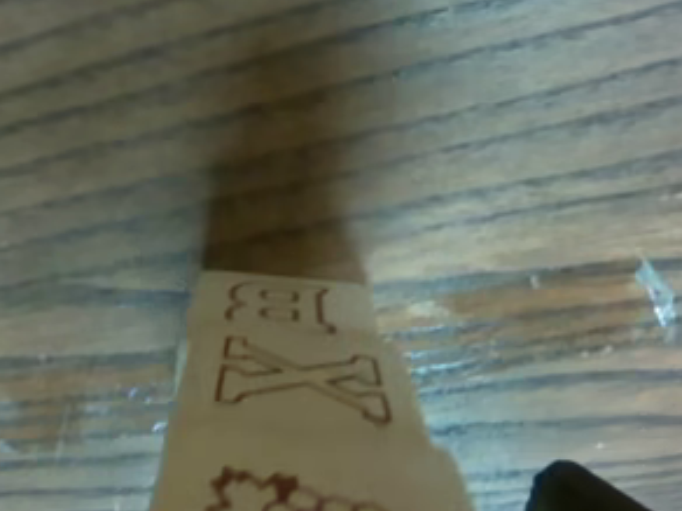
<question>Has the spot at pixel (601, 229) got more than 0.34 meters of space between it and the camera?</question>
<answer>No</answer>
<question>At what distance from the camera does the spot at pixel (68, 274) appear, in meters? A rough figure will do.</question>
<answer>0.14 meters</answer>
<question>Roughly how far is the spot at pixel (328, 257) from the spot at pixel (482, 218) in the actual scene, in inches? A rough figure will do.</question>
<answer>1 inch</answer>
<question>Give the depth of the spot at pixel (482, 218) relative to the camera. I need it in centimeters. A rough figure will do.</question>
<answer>14 centimeters</answer>
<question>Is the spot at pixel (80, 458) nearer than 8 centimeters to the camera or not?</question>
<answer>No</answer>
